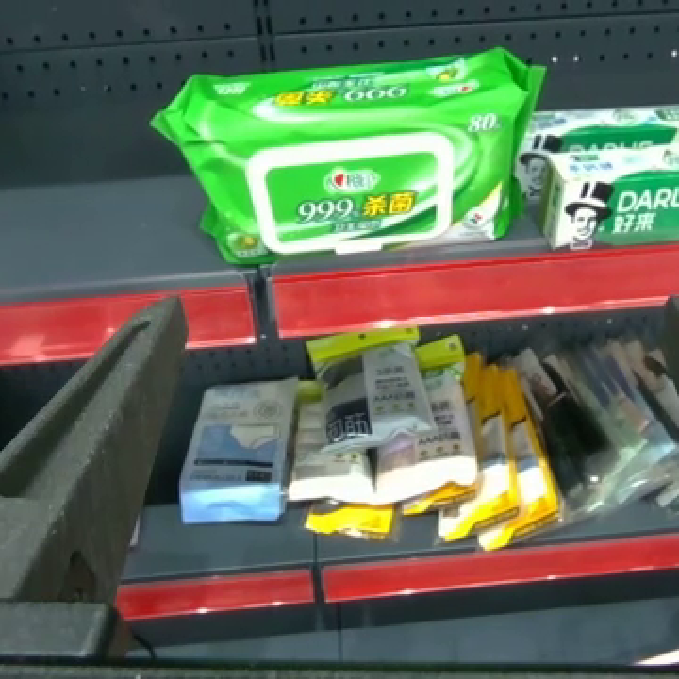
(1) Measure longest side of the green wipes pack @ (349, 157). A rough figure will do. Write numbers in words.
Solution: one hundred eighty-one millimetres
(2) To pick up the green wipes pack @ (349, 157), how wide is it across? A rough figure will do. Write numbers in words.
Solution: one hundred seven millimetres
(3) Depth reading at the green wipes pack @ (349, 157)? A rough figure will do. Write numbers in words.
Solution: three hundred thirty-seven millimetres
